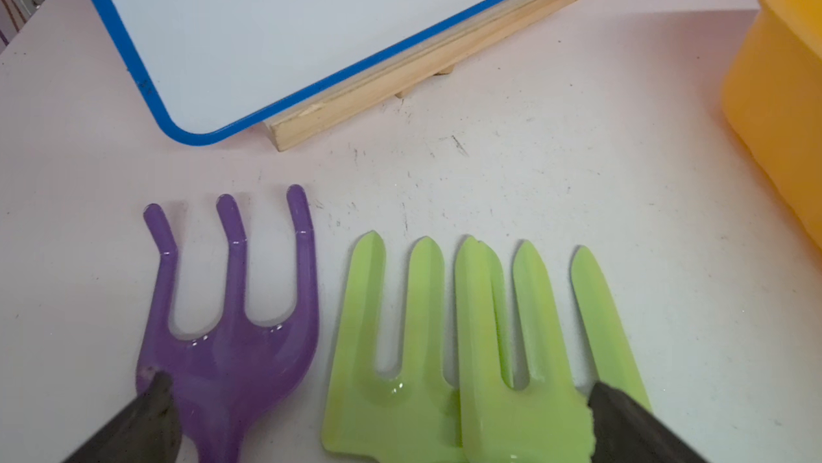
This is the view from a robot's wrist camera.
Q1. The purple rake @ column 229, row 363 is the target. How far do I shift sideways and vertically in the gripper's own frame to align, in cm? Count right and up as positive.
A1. [-5.8, -5.2]

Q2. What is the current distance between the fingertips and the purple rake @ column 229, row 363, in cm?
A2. 9.6

